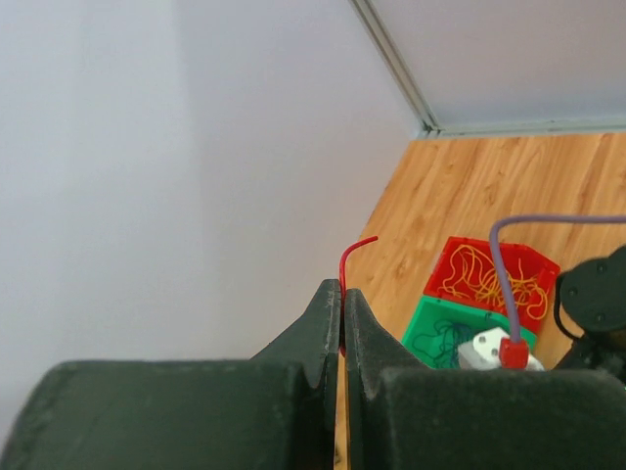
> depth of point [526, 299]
0.636 m
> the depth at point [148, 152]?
0.658 m
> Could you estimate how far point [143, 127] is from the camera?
0.648 m
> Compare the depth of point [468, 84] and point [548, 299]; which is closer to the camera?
point [548, 299]
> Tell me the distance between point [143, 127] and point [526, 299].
0.642 m
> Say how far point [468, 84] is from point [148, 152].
0.693 m
